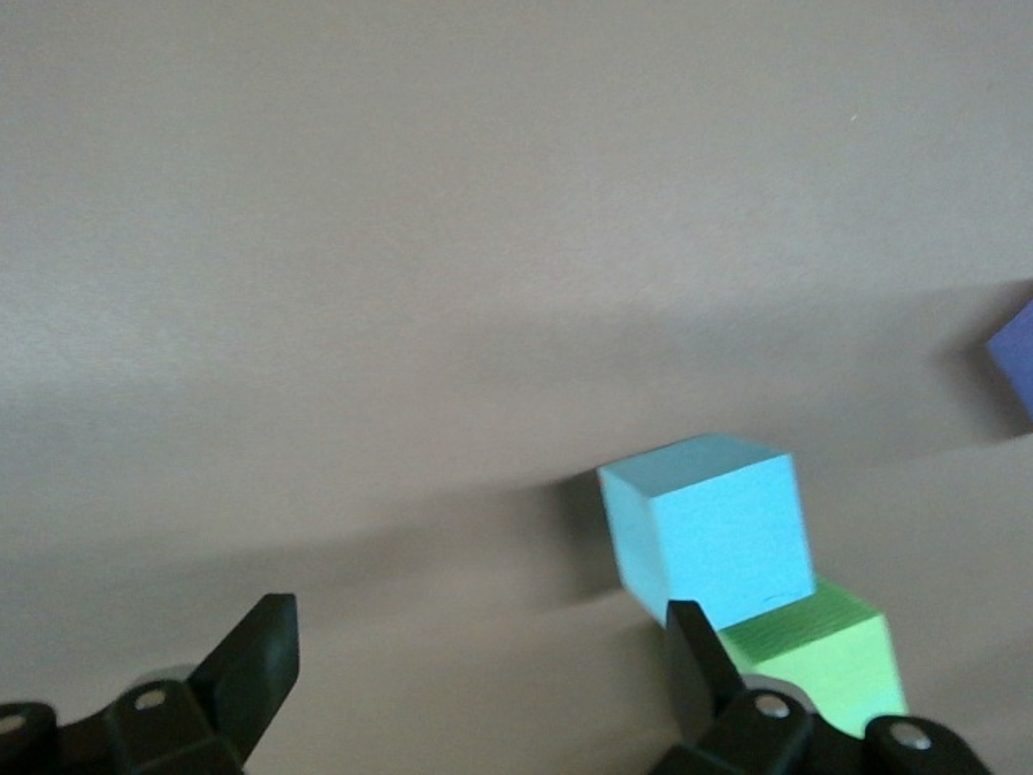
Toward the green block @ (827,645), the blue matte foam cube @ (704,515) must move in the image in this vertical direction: down.
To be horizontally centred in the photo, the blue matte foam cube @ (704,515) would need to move left.
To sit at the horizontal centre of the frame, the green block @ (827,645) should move left.
